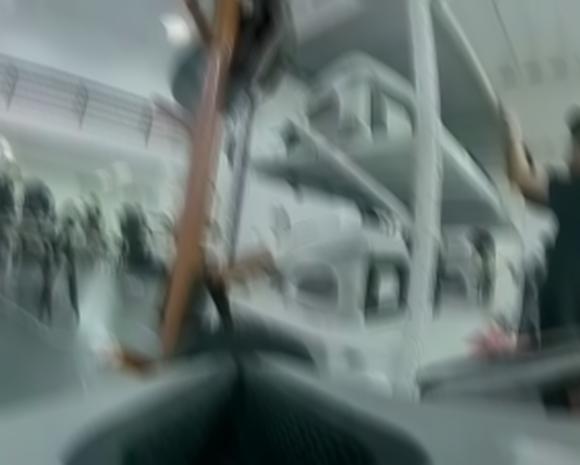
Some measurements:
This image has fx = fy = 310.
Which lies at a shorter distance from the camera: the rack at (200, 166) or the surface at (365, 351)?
rack at (200, 166)
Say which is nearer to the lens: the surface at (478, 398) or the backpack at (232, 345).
surface at (478, 398)
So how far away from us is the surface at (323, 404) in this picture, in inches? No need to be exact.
3
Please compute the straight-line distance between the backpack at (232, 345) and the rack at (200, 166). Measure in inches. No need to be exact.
8
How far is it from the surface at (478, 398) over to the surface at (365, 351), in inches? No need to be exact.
18
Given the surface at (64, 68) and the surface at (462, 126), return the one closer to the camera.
surface at (462, 126)
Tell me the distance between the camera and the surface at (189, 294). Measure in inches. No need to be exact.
12
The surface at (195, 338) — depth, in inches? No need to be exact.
11
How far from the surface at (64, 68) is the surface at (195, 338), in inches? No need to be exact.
253
